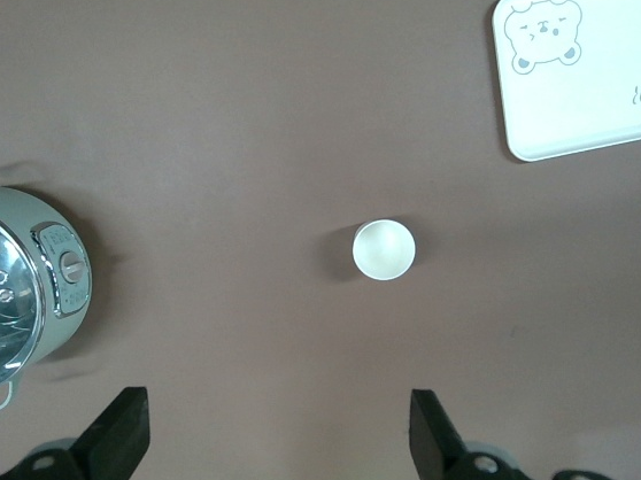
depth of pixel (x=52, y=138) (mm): 606
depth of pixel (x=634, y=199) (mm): 642
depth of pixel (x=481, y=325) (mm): 665
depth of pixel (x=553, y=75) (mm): 611
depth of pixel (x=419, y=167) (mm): 627
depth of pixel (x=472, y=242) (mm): 646
